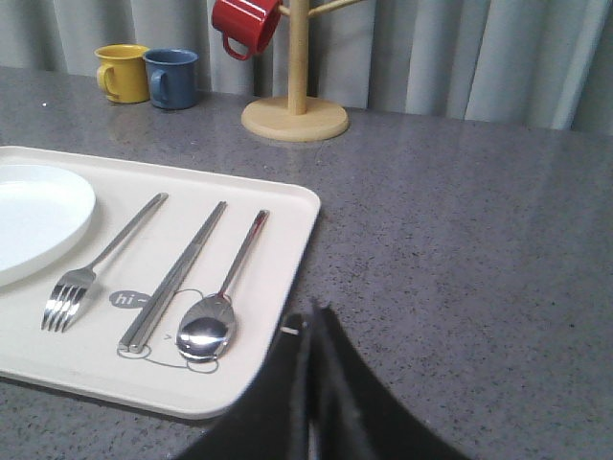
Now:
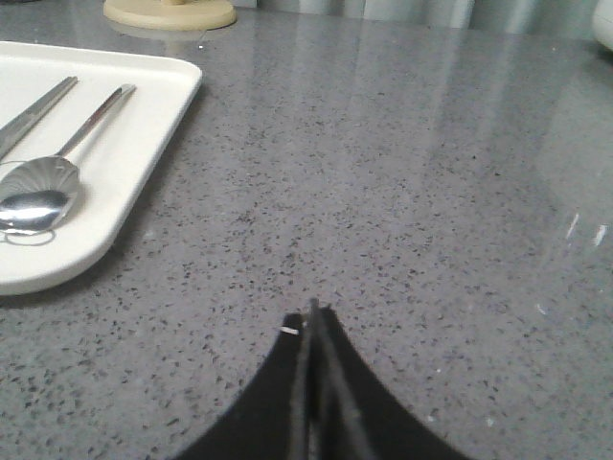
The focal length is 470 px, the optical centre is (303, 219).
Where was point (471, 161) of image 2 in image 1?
[550, 307]
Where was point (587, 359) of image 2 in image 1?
out of view
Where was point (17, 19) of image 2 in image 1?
[178, 131]
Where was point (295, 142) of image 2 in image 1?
[393, 276]
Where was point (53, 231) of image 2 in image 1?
[217, 361]
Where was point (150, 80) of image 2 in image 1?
[281, 204]
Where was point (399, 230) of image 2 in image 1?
[475, 382]
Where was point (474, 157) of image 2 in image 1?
[553, 303]
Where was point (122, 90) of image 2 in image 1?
[260, 218]
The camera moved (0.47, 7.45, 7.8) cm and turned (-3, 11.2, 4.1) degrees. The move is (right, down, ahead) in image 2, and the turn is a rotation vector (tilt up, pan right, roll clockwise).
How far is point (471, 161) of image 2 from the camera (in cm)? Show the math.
In image 1: (550, 307)
Lens distortion: small
Corrected for the turn = (550, 307) rotated by (3, -11.2, -4.1) degrees = (445, 263)
Parallax in y = 263 - 161 = 102 px
Pixels from centre = 263 - 219 = 44 px
Depth = (focal length × move down - pixels from centre × move ahead) / parallax = (470 × 7.45 - 44 × 7.8) / 102 = (3501.5 - 343.2) / 102 = 3158.3 / 102 = 31.0 cm
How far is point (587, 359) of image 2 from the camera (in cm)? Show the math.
In image 1: out of view, so can't triangulate
Depth ≈ 18.2 cm
